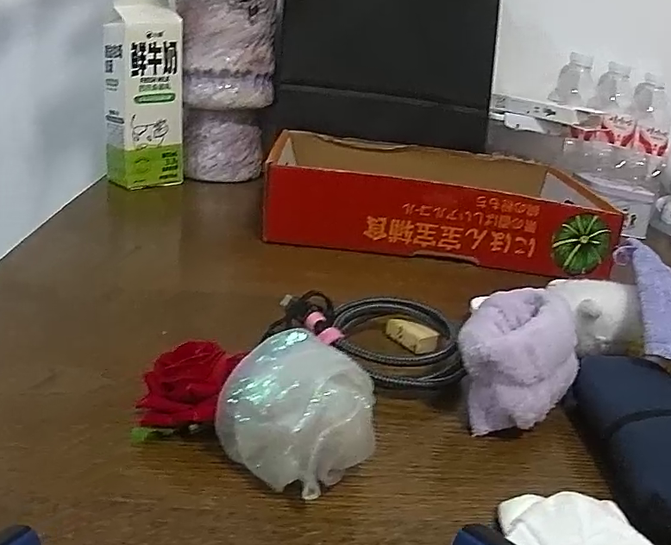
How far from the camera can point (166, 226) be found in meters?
0.585

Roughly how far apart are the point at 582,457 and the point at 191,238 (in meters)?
0.378

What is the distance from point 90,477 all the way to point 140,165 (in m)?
0.521

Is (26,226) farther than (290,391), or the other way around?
(26,226)

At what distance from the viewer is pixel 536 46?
83.3 centimetres

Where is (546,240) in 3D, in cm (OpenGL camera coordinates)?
(18.8, 3.3, -55.4)

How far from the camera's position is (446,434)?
30.9 centimetres

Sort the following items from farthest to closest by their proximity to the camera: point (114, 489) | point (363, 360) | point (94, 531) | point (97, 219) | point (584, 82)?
point (584, 82) → point (97, 219) → point (363, 360) → point (114, 489) → point (94, 531)

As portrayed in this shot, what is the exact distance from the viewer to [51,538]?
20.8 centimetres

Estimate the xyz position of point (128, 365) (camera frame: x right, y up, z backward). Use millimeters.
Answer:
(-113, -50, -338)

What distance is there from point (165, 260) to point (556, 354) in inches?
12.40

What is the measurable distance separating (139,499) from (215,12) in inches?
23.60

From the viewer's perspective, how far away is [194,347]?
0.289 metres

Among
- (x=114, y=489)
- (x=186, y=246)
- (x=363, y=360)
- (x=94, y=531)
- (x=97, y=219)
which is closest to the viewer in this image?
(x=94, y=531)

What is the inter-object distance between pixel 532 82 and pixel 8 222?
789mm

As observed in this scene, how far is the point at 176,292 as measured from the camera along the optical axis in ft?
1.446

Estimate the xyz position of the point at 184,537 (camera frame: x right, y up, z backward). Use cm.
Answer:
(-5.6, -9.9, -22.2)

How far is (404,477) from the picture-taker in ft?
0.897

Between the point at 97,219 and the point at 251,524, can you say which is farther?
the point at 97,219

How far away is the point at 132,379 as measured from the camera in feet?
1.066

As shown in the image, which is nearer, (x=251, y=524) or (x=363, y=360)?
(x=251, y=524)

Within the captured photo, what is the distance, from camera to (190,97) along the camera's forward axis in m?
0.722

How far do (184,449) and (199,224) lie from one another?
1.147 feet
